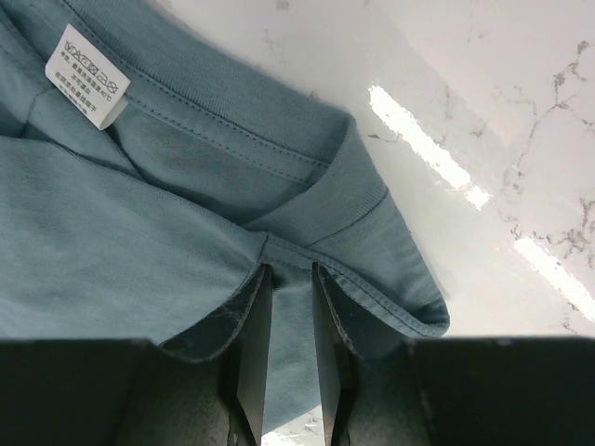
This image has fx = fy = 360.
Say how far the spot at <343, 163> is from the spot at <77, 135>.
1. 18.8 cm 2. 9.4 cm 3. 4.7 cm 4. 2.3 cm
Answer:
2
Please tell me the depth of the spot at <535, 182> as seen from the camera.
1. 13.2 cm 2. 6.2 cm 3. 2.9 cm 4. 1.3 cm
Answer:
1
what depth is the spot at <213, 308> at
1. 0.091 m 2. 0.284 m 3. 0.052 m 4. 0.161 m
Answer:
4
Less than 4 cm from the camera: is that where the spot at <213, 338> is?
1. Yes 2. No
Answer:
2
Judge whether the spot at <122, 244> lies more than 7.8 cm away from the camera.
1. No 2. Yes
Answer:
2
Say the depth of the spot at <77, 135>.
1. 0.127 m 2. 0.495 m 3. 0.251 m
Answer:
1
